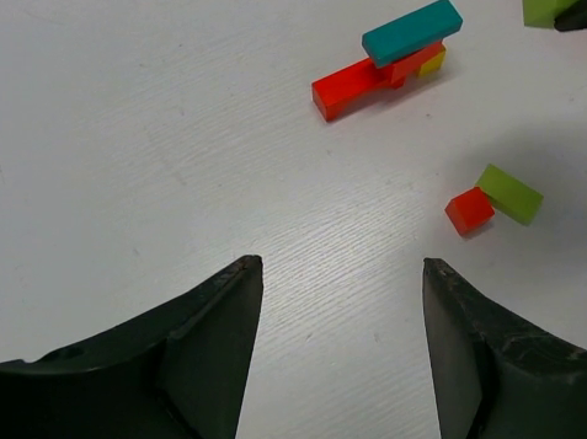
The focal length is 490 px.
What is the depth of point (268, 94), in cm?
40.9
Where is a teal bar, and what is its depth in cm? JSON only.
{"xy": [400, 37], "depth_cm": 36.0}
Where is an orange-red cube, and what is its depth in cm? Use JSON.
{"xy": [469, 209], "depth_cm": 35.9}
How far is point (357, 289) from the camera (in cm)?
36.0
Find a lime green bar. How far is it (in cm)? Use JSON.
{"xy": [512, 197], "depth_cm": 37.6}
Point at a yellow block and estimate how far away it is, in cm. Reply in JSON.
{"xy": [436, 62], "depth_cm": 40.9}
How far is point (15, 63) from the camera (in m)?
0.408
